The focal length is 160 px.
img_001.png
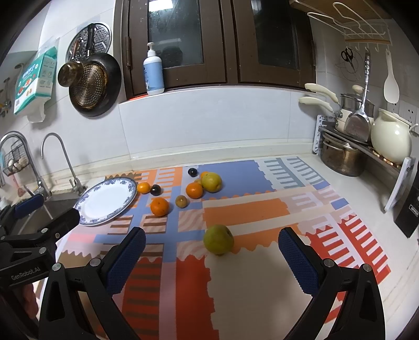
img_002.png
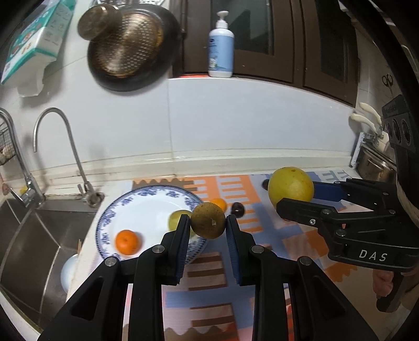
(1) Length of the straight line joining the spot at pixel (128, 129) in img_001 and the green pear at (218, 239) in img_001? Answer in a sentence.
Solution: The 3D distance between the spot at pixel (128, 129) in img_001 and the green pear at (218, 239) in img_001 comes to 0.456 meters.
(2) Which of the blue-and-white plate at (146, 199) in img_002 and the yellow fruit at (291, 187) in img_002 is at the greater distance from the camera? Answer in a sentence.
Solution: When the blue-and-white plate at (146, 199) in img_002 and the yellow fruit at (291, 187) in img_002 are compared by camera distance, the farther is the blue-and-white plate.
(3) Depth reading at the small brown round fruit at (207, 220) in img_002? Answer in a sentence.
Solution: The camera's distance to the small brown round fruit at (207, 220) in img_002 comes out to 0.113 meters.
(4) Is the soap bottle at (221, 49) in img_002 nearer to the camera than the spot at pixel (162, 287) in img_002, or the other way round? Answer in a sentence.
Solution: Comparing how far the spot at pixel (162, 287) in img_002 and the soap bottle at (221, 49) in img_002 are from the camera, the nearer is the spot at pixel (162, 287) in img_002.
